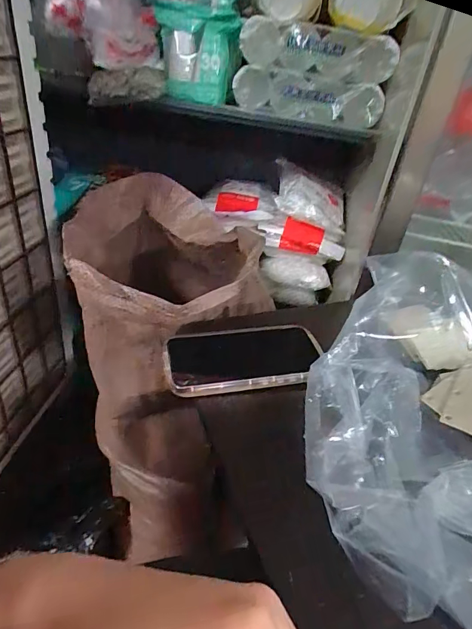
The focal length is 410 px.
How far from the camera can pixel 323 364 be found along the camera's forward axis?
0.364 metres

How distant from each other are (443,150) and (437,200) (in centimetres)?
11.2

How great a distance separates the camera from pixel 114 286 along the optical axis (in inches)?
17.90

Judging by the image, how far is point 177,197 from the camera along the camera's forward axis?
0.716 meters

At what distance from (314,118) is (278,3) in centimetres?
19.2

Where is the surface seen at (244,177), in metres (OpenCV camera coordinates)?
(0.021, -0.361, 1.067)

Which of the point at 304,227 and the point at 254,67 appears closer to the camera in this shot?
the point at 254,67

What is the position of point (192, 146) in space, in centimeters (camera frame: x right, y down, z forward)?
(-10.1, -38.5, 92.9)

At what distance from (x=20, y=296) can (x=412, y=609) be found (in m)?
0.676

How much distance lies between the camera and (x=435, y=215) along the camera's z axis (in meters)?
0.835

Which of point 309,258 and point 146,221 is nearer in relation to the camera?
point 146,221

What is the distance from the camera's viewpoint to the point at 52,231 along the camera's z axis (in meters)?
0.805

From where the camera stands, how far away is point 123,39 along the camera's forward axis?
741 mm

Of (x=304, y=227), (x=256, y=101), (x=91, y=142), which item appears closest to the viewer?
(x=256, y=101)

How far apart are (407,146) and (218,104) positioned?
1.224 ft

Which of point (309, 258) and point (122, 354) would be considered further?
point (309, 258)

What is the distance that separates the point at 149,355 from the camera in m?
0.507

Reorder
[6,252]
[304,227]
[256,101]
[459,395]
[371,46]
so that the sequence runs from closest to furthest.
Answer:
[459,395]
[6,252]
[371,46]
[256,101]
[304,227]

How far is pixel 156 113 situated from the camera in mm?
799

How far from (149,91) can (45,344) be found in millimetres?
505

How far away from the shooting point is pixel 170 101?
0.767 meters

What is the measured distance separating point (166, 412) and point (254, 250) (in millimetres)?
304

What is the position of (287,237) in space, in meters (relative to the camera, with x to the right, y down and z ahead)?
(0.116, -0.173, 0.911)
